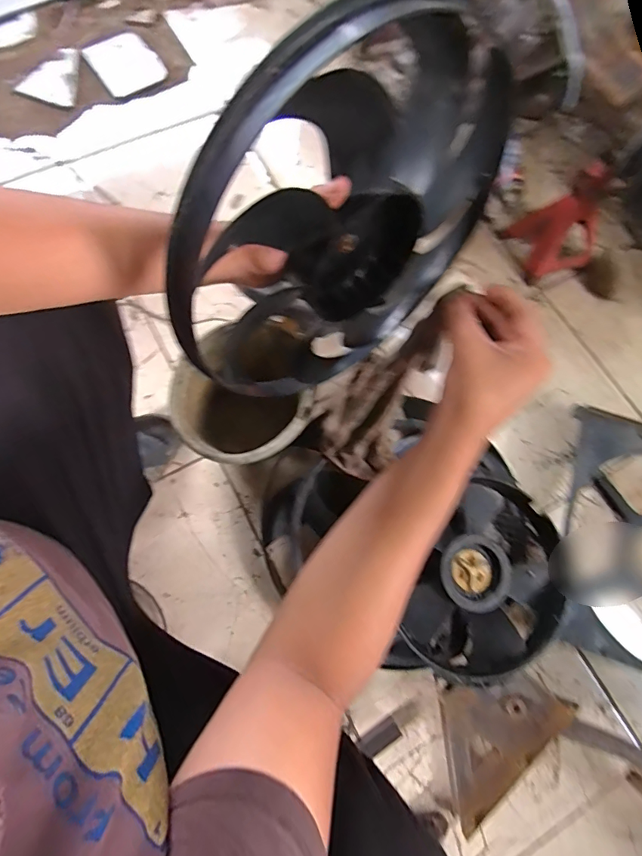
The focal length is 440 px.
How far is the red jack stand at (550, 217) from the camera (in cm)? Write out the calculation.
Endpoints: (503, 240), (606, 163)
True span ~ 26.9 cm
Span in the image = sqrt((606 - 503)**2 + (240 - 163)**2) = 129 px
Depth = focal length * true span / span in the image = 440 * 26.9 / 129 = 91.8 cm
